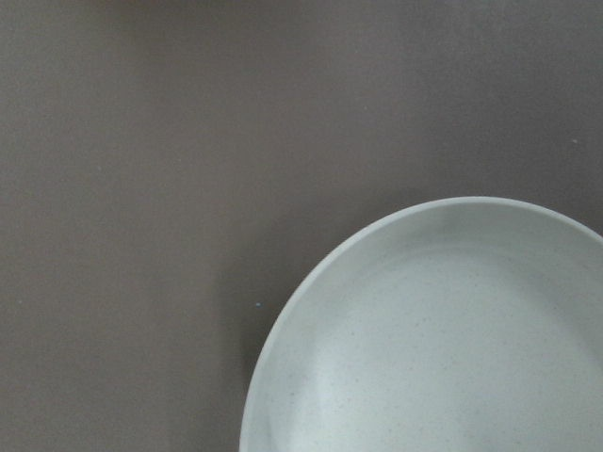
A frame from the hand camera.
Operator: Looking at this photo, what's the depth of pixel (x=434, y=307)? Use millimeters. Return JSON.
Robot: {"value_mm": 199}
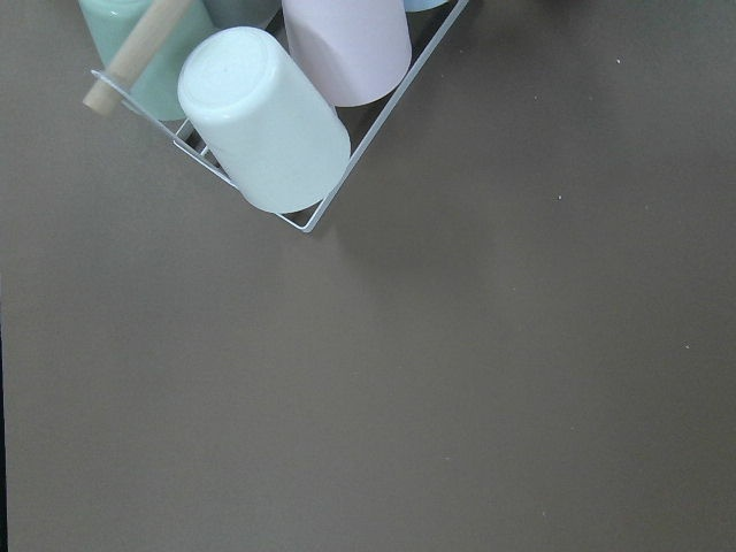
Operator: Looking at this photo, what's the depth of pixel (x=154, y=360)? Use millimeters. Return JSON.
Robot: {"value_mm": 419}
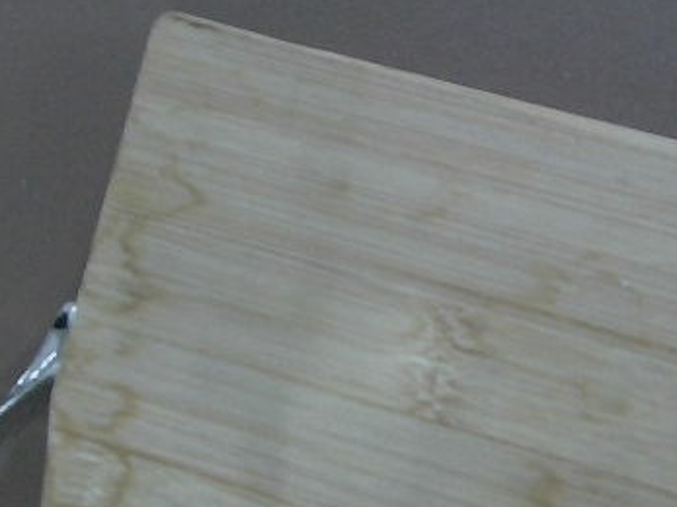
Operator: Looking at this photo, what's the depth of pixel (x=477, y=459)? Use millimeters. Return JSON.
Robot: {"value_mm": 178}
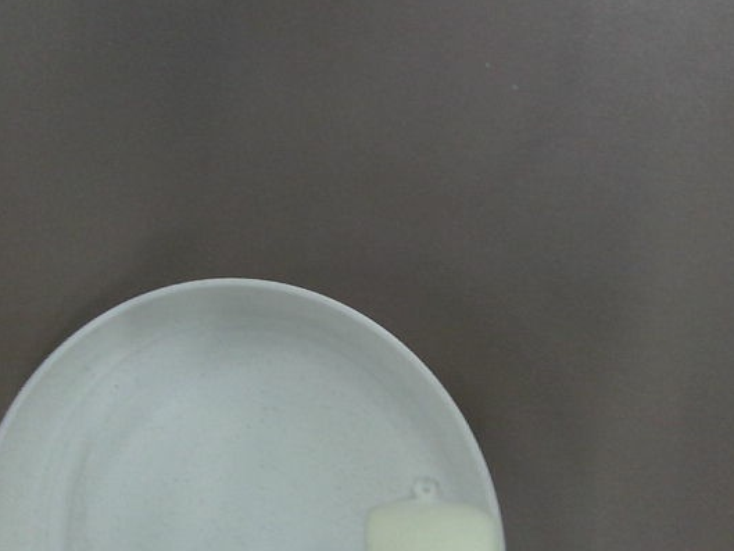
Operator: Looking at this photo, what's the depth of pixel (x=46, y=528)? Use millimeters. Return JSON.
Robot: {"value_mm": 256}
